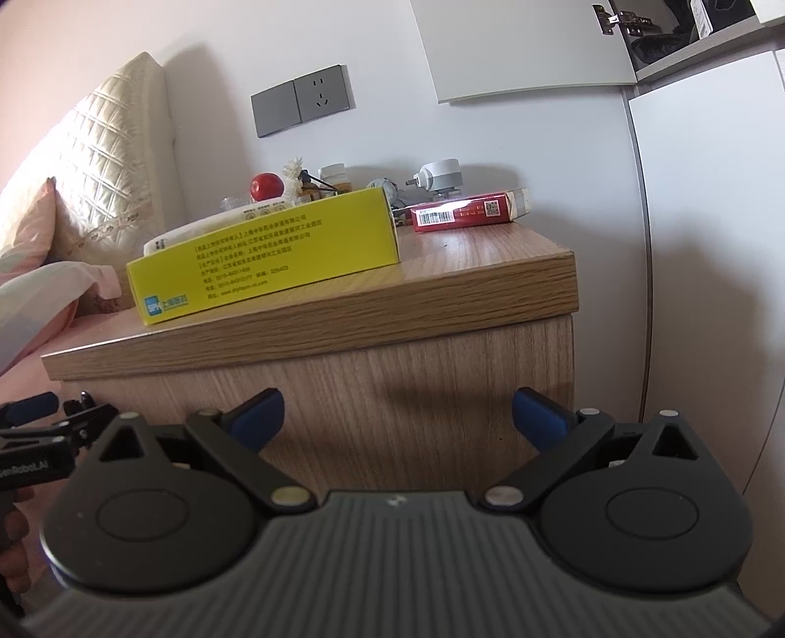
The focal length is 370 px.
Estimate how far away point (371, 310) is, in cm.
14.3
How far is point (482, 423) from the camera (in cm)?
16.1
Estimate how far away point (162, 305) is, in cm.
17.7
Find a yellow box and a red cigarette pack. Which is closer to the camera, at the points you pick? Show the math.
Yellow box: pixel (336, 235), depth ≈ 17.3 cm
Red cigarette pack: pixel (494, 207), depth ≈ 24.2 cm
Compare the depths: 17.3 < 24.2
Closer: yellow box
